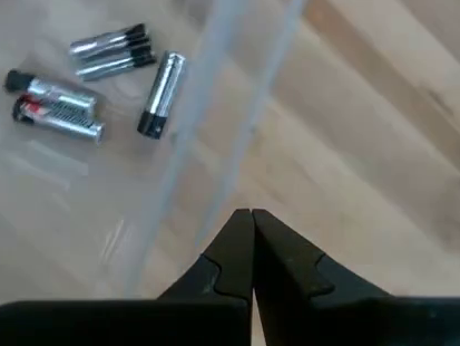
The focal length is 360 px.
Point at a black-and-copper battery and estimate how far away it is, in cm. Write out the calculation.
Position in the image: (172, 70)
Edges: (148, 136), (178, 53)
Size in pixels = sqrt((178 - 148)^2 + (136 - 53)^2) = 88 px
Physical size ≈ 5.0 cm
Distance from the camera = focal length * physical size / size in pixels = 360 * 5.0 / 88 = 20.5 cm
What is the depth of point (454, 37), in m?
0.204
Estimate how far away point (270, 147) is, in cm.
21.5
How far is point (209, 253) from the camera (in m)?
0.074
